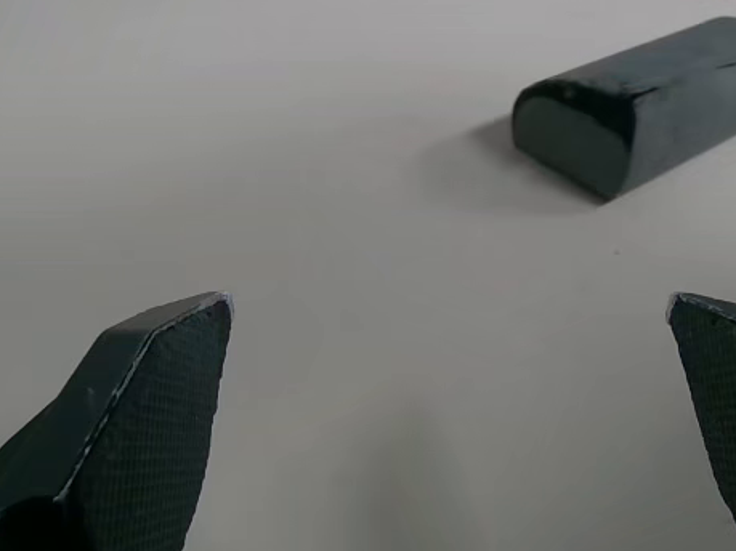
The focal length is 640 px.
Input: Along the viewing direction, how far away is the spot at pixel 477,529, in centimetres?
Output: 14.4 centimetres
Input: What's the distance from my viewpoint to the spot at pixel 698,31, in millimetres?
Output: 299 millimetres
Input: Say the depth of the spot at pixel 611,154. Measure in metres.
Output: 0.237 metres
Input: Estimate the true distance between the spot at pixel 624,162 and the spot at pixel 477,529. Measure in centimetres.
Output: 15.4 centimetres
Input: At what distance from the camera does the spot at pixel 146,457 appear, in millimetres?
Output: 71 millimetres
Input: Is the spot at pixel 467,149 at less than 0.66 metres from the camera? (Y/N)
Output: Y
